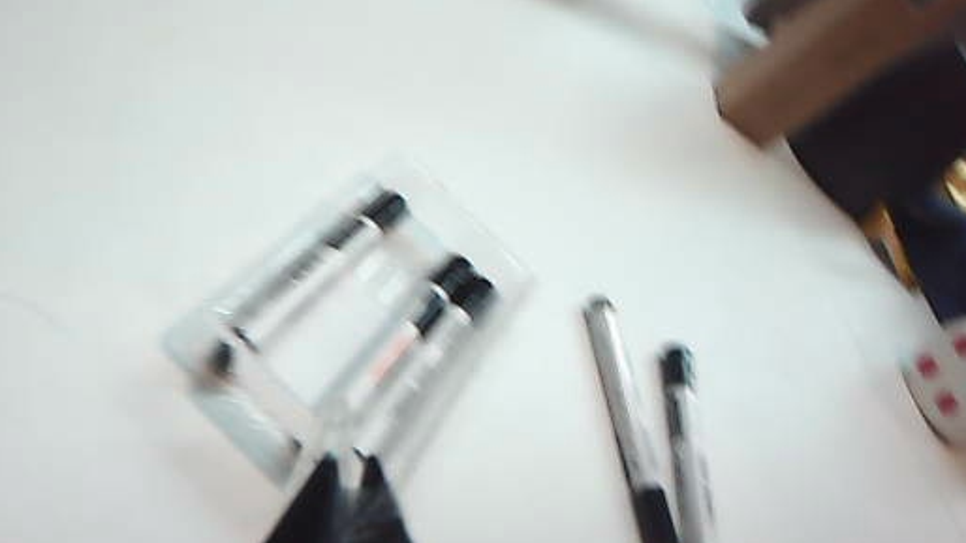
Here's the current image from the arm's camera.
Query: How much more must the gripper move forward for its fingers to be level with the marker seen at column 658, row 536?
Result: 0.205 m
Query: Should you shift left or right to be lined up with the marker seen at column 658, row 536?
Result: right
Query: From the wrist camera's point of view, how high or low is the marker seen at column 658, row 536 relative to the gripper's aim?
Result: down 0.281 m
